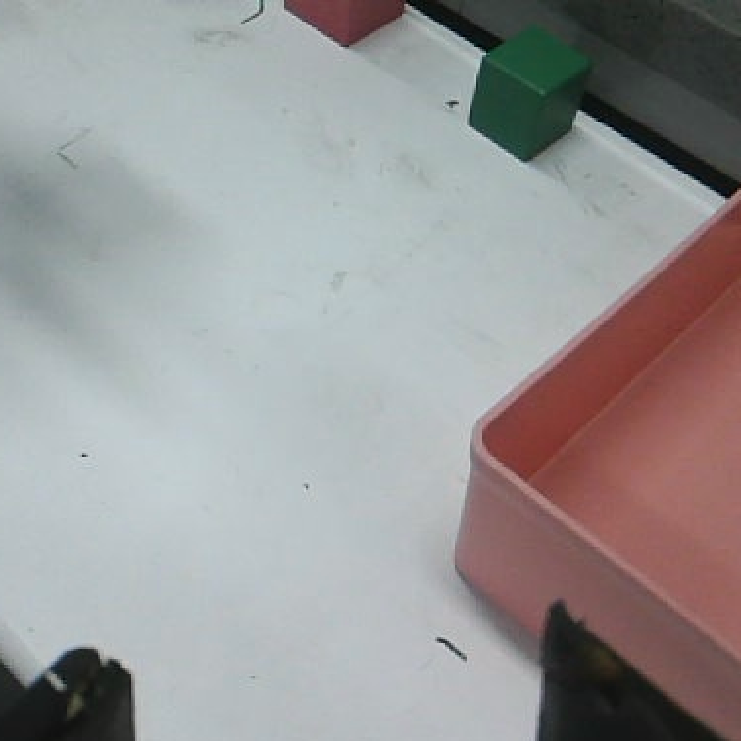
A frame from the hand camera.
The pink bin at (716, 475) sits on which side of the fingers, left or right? right
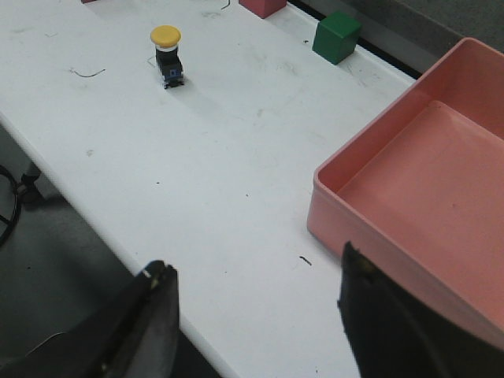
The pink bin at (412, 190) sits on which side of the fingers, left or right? right
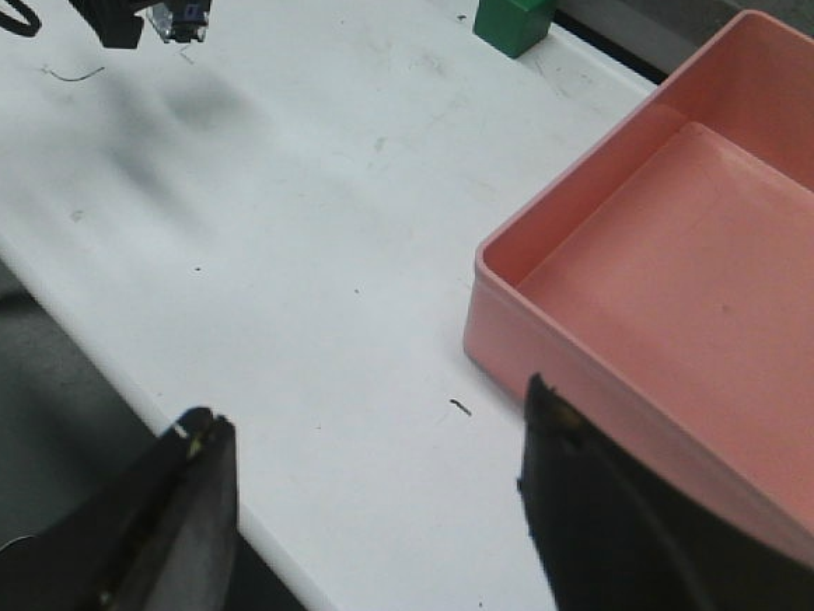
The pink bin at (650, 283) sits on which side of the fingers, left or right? right
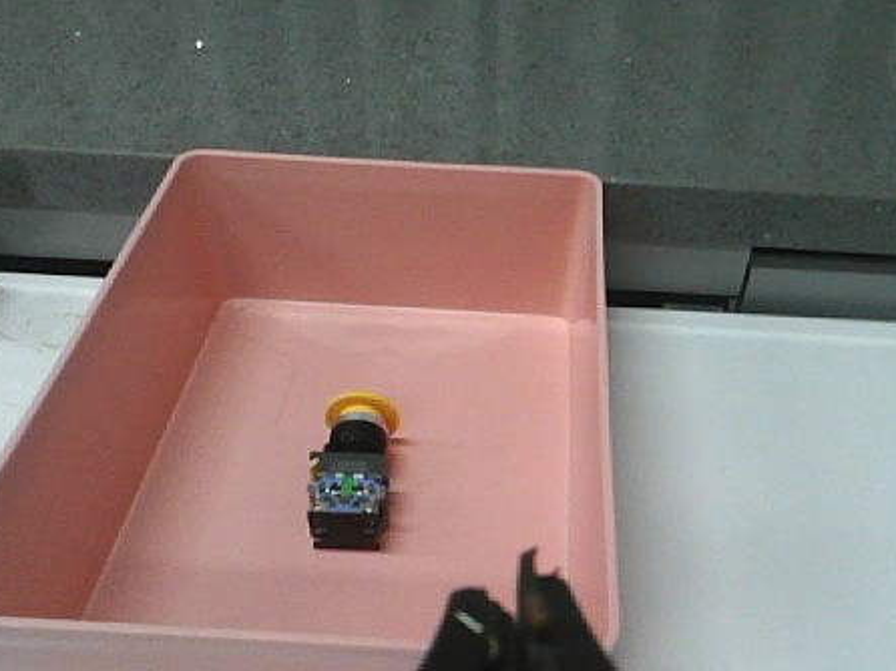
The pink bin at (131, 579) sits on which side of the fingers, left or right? left
